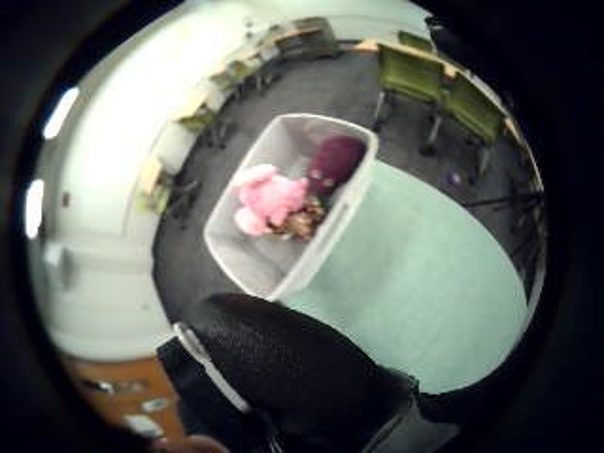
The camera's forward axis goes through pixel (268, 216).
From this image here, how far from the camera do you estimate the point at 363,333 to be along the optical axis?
0.867ft

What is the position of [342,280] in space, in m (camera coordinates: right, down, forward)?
(0.193, 0.166, 0.338)

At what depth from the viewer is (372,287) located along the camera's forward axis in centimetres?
29.1

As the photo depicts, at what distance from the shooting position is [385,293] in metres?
0.269

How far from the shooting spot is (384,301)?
26.5 cm

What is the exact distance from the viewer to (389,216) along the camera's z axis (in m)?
0.312

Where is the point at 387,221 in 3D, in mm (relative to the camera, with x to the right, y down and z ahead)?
(309, 13, 312)

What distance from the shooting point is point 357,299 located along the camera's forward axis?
30.3 centimetres

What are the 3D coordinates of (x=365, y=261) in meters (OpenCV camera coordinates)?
(0.245, 0.113, 0.320)

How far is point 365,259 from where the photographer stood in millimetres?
321

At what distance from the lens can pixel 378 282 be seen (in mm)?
288

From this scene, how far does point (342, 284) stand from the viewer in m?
0.334
